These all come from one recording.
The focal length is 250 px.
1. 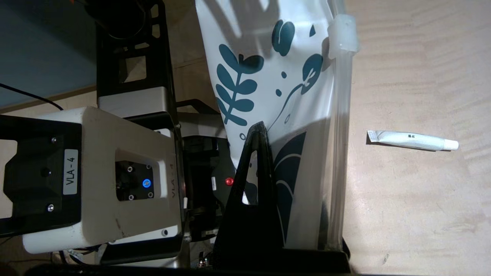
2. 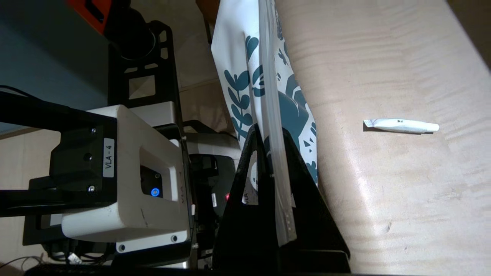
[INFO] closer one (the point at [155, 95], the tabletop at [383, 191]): The tabletop at [383, 191].
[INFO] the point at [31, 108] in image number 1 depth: 130 centimeters.
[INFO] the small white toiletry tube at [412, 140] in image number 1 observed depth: 22 centimeters.
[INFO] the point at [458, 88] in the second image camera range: 28 centimeters.
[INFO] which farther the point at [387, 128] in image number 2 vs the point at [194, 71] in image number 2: The point at [194, 71] in image number 2.
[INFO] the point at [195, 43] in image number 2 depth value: 124 centimeters.
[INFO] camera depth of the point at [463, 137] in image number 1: 23 centimeters.
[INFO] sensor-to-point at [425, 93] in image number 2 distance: 29 centimeters.
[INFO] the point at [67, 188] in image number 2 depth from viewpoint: 23 centimeters.
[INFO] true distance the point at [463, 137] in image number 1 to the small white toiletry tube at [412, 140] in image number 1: 5 centimeters.
